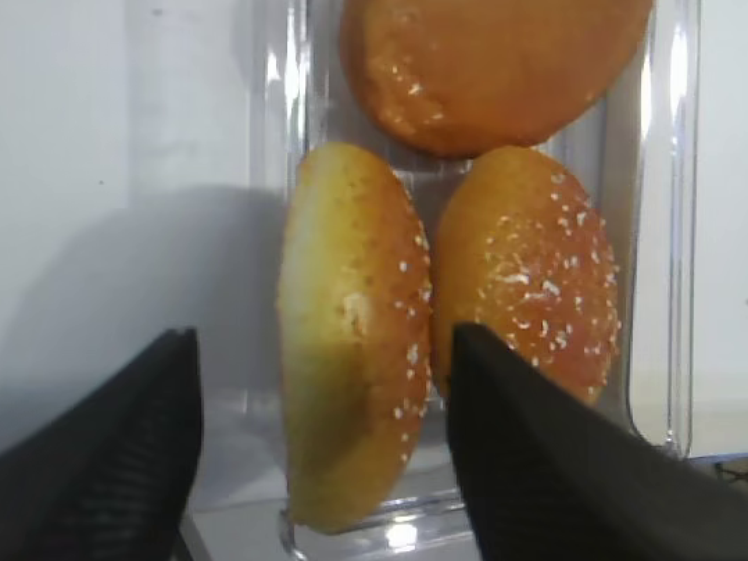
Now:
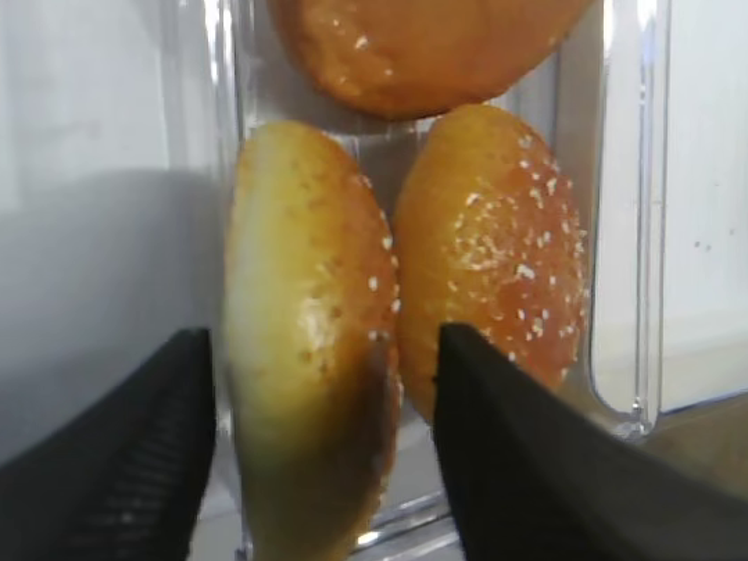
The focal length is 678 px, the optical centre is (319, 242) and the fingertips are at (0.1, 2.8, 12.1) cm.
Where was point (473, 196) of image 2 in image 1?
[504, 218]
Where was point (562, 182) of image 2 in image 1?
[594, 218]
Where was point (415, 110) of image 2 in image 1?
[463, 150]
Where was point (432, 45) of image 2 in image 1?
[478, 94]
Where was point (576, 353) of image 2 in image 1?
[606, 377]
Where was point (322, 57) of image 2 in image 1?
[381, 98]
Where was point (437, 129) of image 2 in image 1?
[478, 163]
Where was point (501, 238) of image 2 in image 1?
[529, 256]
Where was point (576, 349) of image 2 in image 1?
[607, 373]
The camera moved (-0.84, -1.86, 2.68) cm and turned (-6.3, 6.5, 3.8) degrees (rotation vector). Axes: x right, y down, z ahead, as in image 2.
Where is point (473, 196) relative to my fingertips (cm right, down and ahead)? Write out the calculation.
Same point in image 1: (504, 218)
Lens distortion: small
With the camera's turn undone = (504, 218) rotated by (6.3, -6.5, -3.8) degrees = (421, 135)
Parallax in y = 135 − 196 = -61 px
Pixels from centre = 135 − 242 = -107 px
Depth = (focal length × move down − pixels from centre × move ahead) ÷ parallax = (678 × (-1.86) − (-107) × 2.68) ÷ (-61) = (-1261.08 − (-286.76)) ÷ (-61) = -974.32 ÷ (-61) = 16.0 cm
Right of the camera = (x − centre x) × depth ÷ focal length = (473 − 319) × 16.0 ÷ 678 = 3.6 cm
Down from the camera = (y − centre y) × depth ÷ focal length = (196 − 242) × 16.0 ÷ 678 = -1.1 cm
Offset = (right, down, depth) − fingertips = (3.6, -1.1, 16.0) − (0.1, 2.8, 12.1) = (3.5, -3.9, 3.9) cm
Would closing now pinch that exact spot? no
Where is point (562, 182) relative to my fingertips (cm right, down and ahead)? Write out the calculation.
Same point in image 1: (594, 218)
Lens distortion: small
With the camera's turn undone = (594, 218) rotated by (6.3, -6.5, -3.8) degrees = (506, 130)
Parallax in x = 506 − 562 = -56 px
Pixels from centre = 506 − 319 = 187 px
Depth = (focal length × move right − pixels from centre × move ahead) ÷ parallax = (678 × (-0.84) − 187 × 2.68) ÷ (-56) = (-569.52 − 501.16) ÷ (-56) = -1070.68 ÷ (-56) = 19.1 cm
Right of the camera = (x − centre x) × depth ÷ focal length = (562 − 319) × 19.1 ÷ 678 = 6.8 cm
Down from the camera = (y − centre y) × depth ÷ focal length = (182 − 242) × 19.1 ÷ 678 = -1.7 cm
Offset = (right, down, depth) − fingertips = (6.8, -1.7, 19.1) − (0.1, 2.8, 12.1) = (6.7, -4.5, 7.0) cm
Would closing now pinch that exact spot? no
